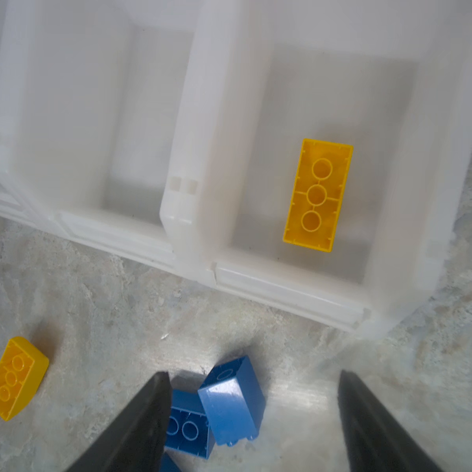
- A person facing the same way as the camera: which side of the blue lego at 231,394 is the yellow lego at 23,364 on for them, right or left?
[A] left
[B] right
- [A]
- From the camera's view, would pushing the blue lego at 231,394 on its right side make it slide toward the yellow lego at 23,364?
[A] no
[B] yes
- [B]
